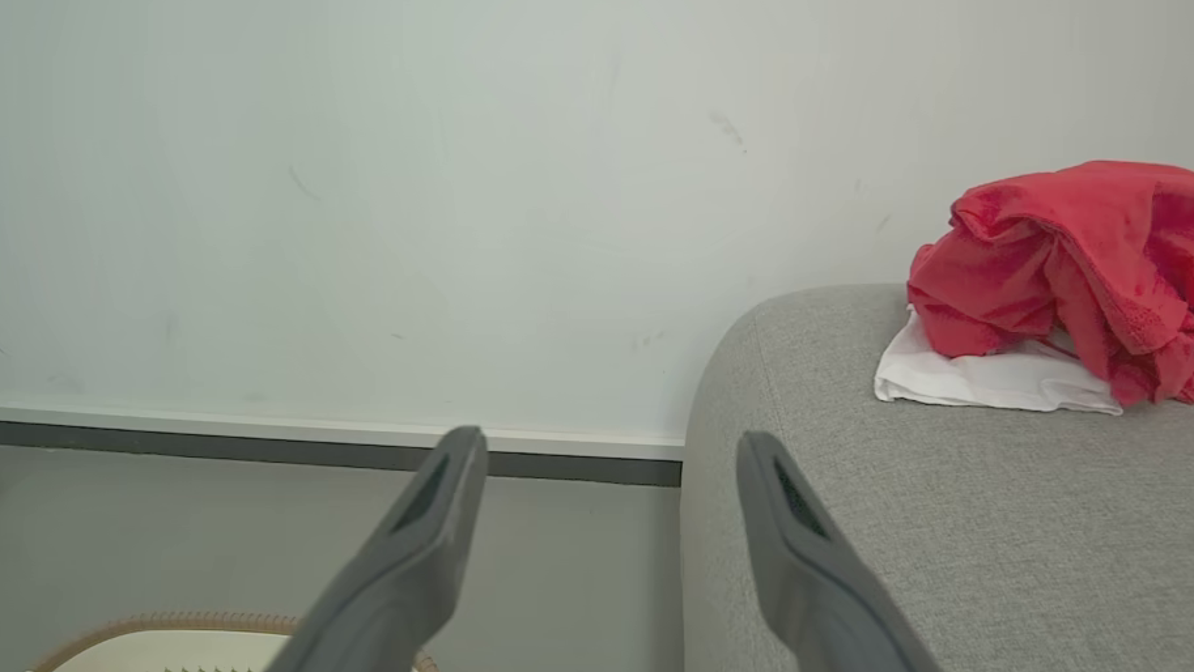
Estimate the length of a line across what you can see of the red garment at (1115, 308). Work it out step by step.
True span ≈ 11.5 cm
Opposite edges: (1109, 163), (1119, 402)
Span in pixels = √((1119 - 1109)² + (402 - 163)²) = 239 px
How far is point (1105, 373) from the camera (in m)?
0.300
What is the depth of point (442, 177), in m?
0.628
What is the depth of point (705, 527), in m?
0.402
